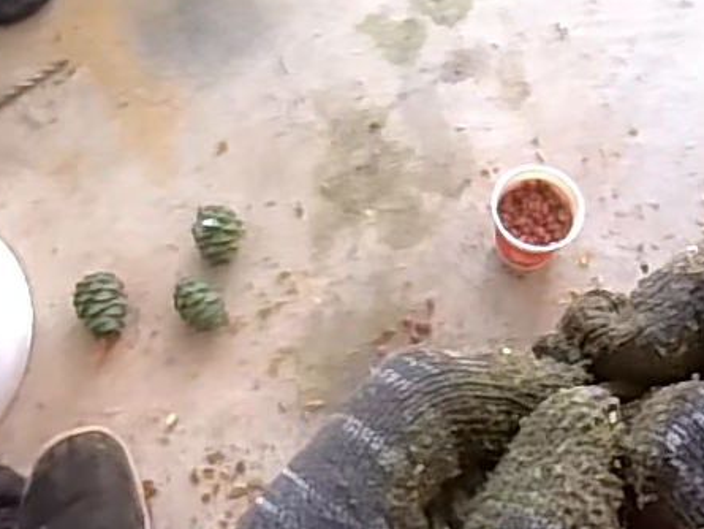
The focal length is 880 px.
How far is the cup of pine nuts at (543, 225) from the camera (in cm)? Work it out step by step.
Endpoints: (532, 165), (532, 271)
Physical span ~ 9.1 cm
Span in the image = 271 - 165 = 106 px
Distance from the camera = focal length * physical span / span in the image = 880 * 9.1 / 106 = 75.5 cm
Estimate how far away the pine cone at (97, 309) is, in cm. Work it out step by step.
Endpoints: (100, 271), (100, 338)
Physical span ~ 5.6 cm
Span in the image = 338 - 271 = 67 px
Distance from the camera = focal length * physical span / span in the image = 880 * 5.6 / 67 = 73.6 cm
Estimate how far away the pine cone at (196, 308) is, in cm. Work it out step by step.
Endpoints: (173, 305), (225, 305)
Physical span ~ 4.3 cm
Span in the image = 225 - 173 = 52 px
Distance from the camera = focal length * physical span / span in the image = 880 * 4.3 / 52 = 72.8 cm
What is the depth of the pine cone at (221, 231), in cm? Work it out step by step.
Endpoints: (217, 204), (217, 265)
Physical span ~ 5.3 cm
Span in the image = 265 - 204 = 61 px
Distance from the camera = focal length * physical span / span in the image = 880 * 5.3 / 61 = 76.5 cm
